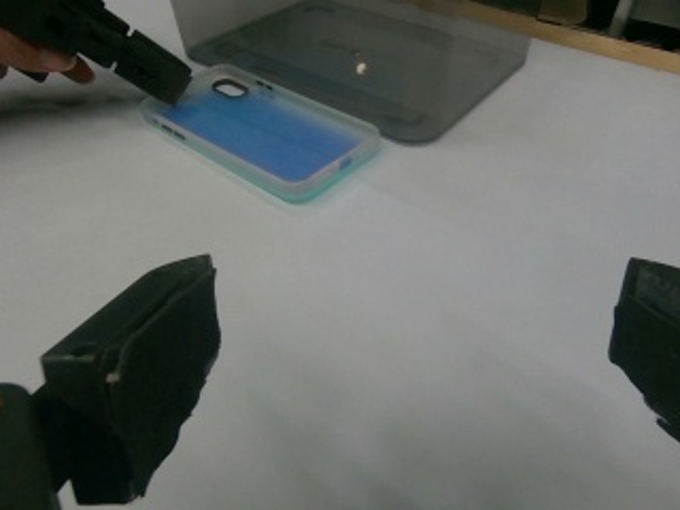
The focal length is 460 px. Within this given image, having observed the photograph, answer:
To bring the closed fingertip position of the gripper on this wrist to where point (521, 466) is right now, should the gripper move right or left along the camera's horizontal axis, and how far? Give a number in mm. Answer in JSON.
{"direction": "right", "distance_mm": 44}

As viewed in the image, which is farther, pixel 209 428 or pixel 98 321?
pixel 209 428

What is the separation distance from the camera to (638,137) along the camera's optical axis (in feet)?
0.900

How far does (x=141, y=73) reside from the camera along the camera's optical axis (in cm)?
28.9

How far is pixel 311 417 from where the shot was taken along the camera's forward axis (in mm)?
162

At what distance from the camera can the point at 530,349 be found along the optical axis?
0.176m

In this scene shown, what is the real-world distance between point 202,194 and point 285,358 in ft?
0.371

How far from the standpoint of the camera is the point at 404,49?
23.2 cm

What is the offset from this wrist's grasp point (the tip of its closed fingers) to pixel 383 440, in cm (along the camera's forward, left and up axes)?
(4.4, 0.1, -5.6)

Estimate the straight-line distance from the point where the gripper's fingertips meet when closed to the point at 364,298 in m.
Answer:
0.086

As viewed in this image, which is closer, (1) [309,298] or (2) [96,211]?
(1) [309,298]

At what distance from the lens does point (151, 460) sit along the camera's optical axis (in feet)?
0.226

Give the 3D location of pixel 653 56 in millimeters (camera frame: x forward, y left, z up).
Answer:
(394, -281, 178)

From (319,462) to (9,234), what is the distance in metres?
0.191

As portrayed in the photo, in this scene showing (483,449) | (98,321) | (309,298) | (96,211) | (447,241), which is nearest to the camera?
(98,321)

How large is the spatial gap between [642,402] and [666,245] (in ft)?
0.296

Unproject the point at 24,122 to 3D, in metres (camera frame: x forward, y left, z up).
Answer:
(0.305, 0.201, 0.085)

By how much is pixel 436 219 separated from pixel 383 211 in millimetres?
27

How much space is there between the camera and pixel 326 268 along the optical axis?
210 millimetres

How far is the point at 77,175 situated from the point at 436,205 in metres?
0.198

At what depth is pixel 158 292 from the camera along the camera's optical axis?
0.075 metres

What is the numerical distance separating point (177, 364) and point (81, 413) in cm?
1.5

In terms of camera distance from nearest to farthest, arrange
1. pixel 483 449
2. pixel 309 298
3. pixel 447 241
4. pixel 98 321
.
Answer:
pixel 98 321 < pixel 483 449 < pixel 309 298 < pixel 447 241

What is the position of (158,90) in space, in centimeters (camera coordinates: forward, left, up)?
(29.7, 11.4, 10.4)

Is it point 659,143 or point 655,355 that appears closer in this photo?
point 655,355

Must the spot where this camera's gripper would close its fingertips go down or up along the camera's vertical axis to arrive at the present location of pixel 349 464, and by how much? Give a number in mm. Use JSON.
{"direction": "down", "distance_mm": 62}

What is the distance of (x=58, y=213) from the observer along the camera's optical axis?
0.242m
